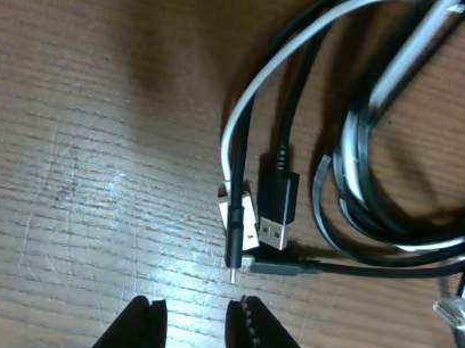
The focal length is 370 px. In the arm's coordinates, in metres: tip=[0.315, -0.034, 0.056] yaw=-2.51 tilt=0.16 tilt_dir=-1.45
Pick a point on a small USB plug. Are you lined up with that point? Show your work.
Small USB plug: at (279, 184)
Spot straight below the gripper: (182, 217)
Gap right in the picture ~ 0.039 m
Gap up in the picture ~ 0.017 m
Picture right, in the arm's axes = (cos(yaw), sin(yaw)) = (cos(-2.51), sin(-2.51)) = (-0.807, -0.590)
Picture up, in the arm's axes = (-sin(yaw), cos(yaw)) = (0.590, -0.807)
Move = gap right * picture right + gap up * picture up = 0.039 * (-0.807, -0.590) + 0.017 * (0.590, -0.807) = (-0.021, -0.037) m
New position = tip + move = (0.315, -0.034) + (-0.021, -0.037) = (0.294, -0.071) m
Distance to move = sqrt((-0.021)**2 + (-0.037)**2) = 0.043 m
Lined up (within 0.02 m)? 0.043 >= 0.02, so no
